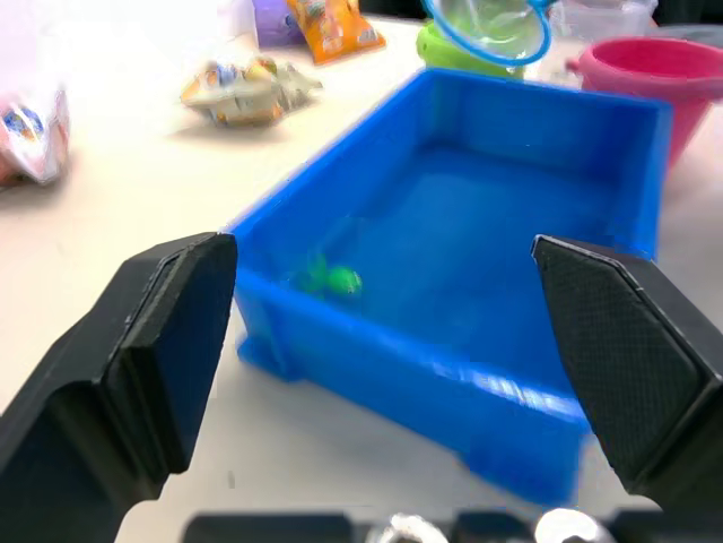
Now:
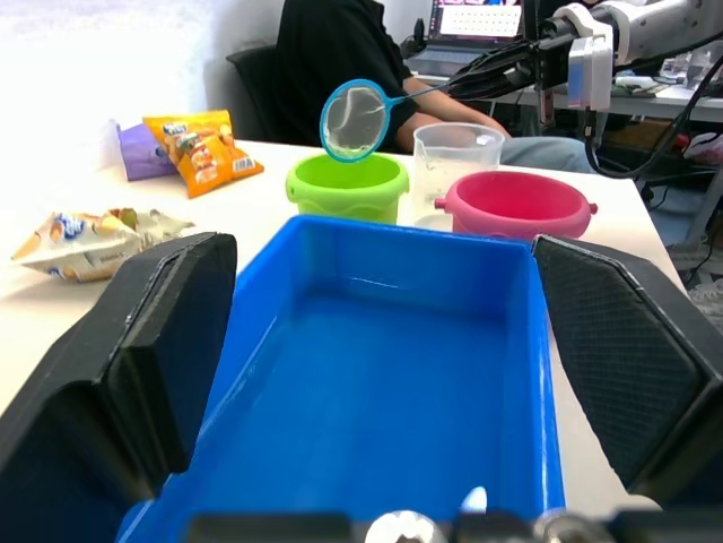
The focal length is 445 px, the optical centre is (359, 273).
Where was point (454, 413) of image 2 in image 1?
hidden
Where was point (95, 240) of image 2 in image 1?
[244, 86]
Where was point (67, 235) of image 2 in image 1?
[221, 81]
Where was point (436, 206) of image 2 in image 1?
[567, 66]
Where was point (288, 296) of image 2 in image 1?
[411, 146]
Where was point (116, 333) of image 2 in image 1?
on the gripper
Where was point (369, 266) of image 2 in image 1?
[491, 123]
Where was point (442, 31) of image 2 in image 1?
out of view
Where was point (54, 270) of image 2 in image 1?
[209, 114]
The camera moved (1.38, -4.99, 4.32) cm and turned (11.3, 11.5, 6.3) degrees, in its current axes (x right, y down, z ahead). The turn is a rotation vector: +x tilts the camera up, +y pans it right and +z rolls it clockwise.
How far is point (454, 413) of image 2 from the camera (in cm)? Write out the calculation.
In image 1: hidden, so can't triangulate
Depth ≈ 25.6 cm
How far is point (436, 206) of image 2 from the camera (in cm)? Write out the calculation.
In image 1: (567, 66)
Lens distortion: small
Corrected for the turn = (567, 66) rotated by (-11.3, -11.5, -6.3) degrees = (440, 160)
Parallax in y = 160 - 206 = -46 px
Pixels from centre = 160 - 273 = -113 px
Depth = (focal length * move down - pixels from centre * move ahead) / parallax = (445 * (-4.99) - (-113) * 4.32) / (-46) = (-2220.55 - (-488.16)) / (-46) = -1732.39 / (-46) = 37.7 cm
